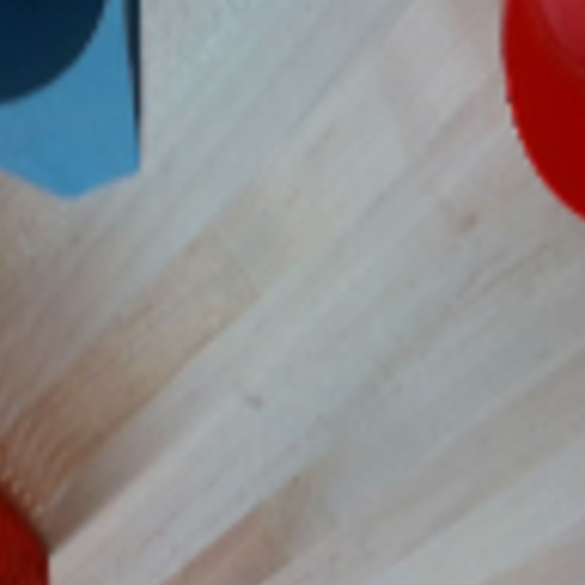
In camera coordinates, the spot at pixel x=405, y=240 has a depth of 30 cm.
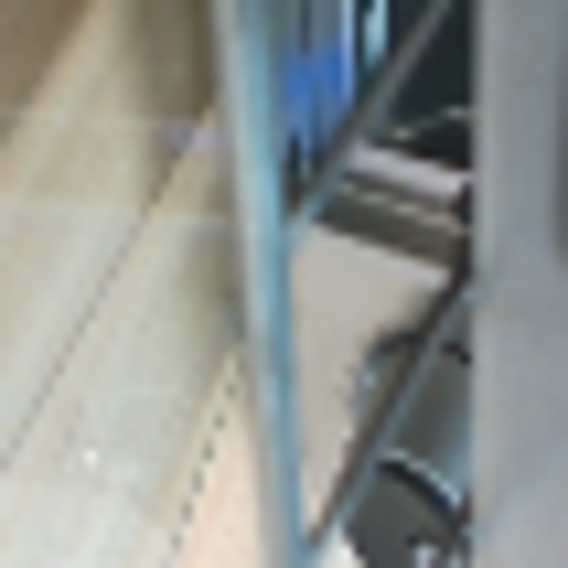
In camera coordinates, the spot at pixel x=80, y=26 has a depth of 23 cm.
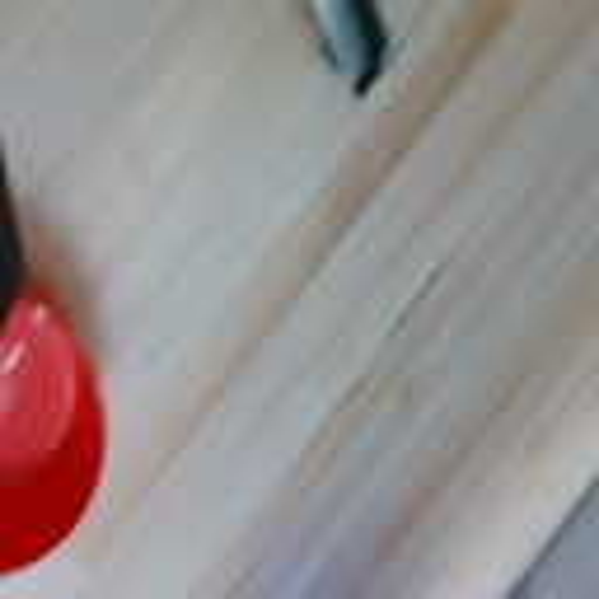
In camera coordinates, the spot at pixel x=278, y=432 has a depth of 41 cm.
